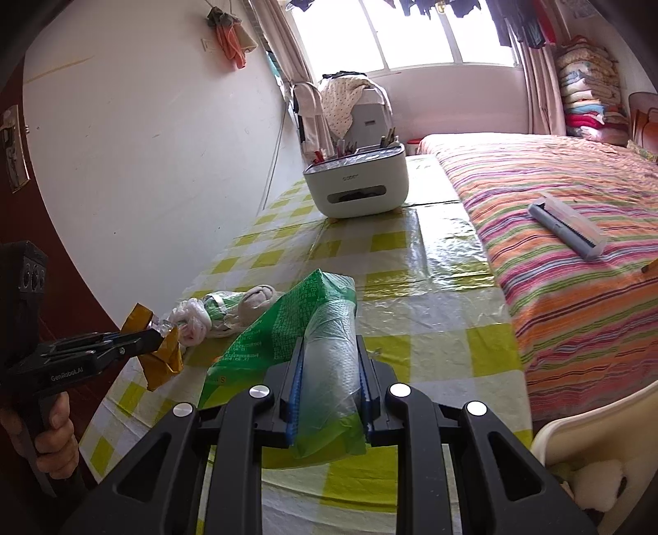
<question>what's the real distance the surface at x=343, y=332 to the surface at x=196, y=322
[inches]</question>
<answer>About 9.7 in.</answer>
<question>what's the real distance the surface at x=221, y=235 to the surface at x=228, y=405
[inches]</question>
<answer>About 36.7 in.</answer>
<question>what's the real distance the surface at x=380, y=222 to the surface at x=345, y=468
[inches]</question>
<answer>About 15.9 in.</answer>
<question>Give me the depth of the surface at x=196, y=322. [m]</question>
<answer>That's 0.282 m.</answer>
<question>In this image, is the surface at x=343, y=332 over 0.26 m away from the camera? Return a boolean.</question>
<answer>false</answer>
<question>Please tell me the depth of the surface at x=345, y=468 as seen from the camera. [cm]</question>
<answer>Close to 15.2 cm.</answer>
